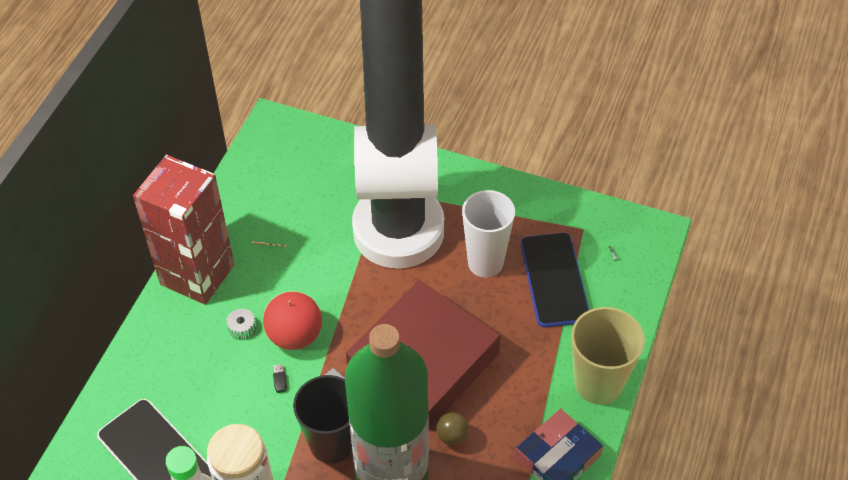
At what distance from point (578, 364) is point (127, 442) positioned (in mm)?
555

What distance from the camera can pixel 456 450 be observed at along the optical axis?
5.160 ft

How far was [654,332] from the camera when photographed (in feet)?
5.489

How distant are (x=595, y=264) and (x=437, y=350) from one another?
27.3 centimetres

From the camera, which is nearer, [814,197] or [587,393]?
[587,393]

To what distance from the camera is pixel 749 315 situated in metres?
2.792

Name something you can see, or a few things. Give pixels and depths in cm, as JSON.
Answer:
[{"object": "cup", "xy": [324, 414], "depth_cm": 157.3}, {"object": "ball", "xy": [452, 429], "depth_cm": 154.8}]

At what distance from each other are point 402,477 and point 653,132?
5.951 feet

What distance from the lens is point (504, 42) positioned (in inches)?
129.38

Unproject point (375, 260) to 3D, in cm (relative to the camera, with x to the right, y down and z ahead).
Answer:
(-6.5, 2.7, 172.8)

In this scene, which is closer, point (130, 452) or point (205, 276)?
point (130, 452)

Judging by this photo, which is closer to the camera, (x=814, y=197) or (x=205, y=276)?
(x=205, y=276)

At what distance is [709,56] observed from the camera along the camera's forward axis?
3253 millimetres

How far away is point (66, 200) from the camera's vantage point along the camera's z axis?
1.621 metres

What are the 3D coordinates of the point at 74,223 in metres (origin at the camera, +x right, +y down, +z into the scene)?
(-0.448, -0.021, 1.658)

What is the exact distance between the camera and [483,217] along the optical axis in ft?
5.576

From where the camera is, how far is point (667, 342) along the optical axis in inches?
108.36

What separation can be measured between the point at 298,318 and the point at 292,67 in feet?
5.642
